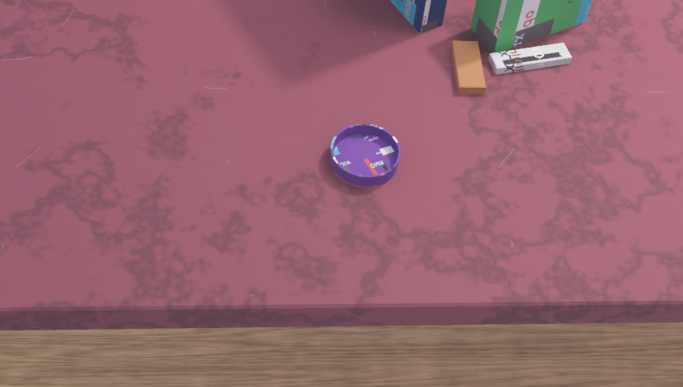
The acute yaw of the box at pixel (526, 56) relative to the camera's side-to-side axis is 15°.
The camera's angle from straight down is 39°.
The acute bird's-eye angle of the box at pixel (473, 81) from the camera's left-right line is 87°.
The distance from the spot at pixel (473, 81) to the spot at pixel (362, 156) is 13 cm.
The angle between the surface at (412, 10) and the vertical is 0°.
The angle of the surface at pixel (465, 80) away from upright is 90°.
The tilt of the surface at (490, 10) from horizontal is 90°.
